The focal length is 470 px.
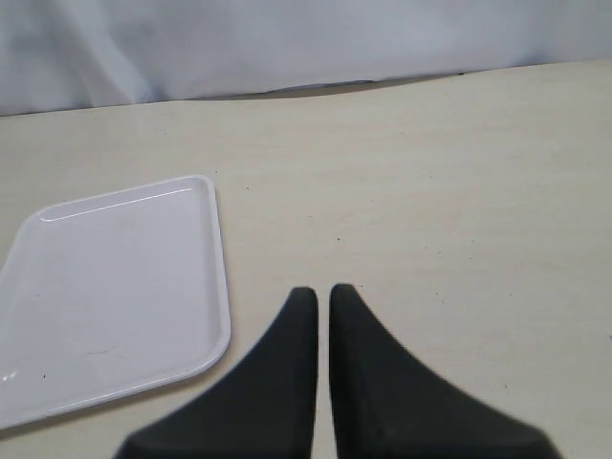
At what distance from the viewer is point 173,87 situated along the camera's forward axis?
2.245ft

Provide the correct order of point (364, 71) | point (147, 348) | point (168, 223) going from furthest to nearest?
point (364, 71)
point (168, 223)
point (147, 348)

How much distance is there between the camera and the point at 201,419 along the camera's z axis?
0.06m

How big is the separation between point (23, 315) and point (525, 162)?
0.48 m

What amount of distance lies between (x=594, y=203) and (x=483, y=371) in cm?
21.5

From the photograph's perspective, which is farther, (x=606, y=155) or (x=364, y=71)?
(x=364, y=71)

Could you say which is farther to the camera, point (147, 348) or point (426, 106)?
point (426, 106)

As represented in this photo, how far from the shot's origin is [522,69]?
0.65 meters

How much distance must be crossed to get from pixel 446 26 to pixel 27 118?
0.61m

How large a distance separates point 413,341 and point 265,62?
45.3 centimetres

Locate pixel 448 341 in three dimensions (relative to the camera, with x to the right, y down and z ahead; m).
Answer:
(0.097, 0.089, 0.322)

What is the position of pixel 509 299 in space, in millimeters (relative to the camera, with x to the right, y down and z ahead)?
(149, 65, 347)

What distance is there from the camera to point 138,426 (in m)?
0.28

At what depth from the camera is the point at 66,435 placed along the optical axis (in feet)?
0.96

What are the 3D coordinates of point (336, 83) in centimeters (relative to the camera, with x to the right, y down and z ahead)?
(4.4, -17.9, 66.5)

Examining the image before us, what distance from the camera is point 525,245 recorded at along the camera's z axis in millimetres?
388

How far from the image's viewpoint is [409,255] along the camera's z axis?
0.39 metres

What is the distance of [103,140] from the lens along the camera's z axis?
621mm

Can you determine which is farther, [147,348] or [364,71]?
[364,71]

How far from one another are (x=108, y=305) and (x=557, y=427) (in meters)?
0.33

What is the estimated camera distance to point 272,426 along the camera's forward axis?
0.06 m

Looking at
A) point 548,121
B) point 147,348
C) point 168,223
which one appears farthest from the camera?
point 548,121
